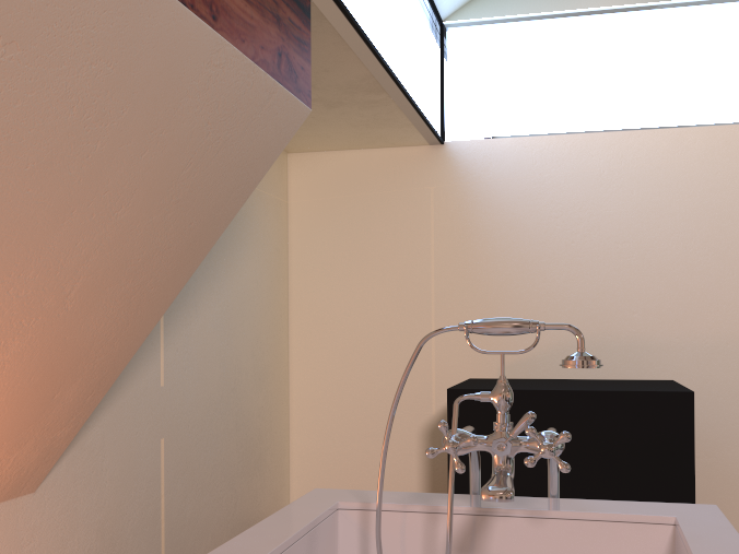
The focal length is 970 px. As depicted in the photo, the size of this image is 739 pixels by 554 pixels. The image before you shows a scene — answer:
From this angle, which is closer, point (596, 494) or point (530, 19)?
point (596, 494)

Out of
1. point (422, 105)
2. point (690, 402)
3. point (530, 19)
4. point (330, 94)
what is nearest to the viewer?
point (690, 402)

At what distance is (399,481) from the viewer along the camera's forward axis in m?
4.82

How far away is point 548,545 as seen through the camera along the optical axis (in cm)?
181

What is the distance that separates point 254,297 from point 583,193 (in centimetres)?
164

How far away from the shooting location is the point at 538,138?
4773 millimetres

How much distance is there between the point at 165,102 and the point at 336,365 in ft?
10.4

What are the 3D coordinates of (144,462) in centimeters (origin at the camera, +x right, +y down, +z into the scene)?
(-77, 64, 326)

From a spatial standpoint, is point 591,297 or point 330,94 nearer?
point 330,94

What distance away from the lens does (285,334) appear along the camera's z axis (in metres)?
4.91

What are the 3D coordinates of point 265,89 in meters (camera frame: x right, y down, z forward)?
(-0.23, -0.42, 2.16)

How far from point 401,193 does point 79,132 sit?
3321 mm

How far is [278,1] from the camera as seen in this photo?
2.23 metres

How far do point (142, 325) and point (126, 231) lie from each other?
478 mm

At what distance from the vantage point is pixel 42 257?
1.79 metres

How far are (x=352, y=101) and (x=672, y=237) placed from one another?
170 centimetres

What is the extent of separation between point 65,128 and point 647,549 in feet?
4.15

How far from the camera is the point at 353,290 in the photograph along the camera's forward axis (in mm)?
4905

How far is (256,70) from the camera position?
2064 mm

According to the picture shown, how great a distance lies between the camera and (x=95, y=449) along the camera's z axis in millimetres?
2922

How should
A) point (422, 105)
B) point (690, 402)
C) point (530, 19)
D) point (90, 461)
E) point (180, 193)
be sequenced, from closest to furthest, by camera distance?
point (180, 193), point (90, 461), point (690, 402), point (422, 105), point (530, 19)

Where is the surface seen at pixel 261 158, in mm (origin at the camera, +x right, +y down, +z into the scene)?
(-267, -291, 2396)

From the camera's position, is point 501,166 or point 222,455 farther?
point 501,166
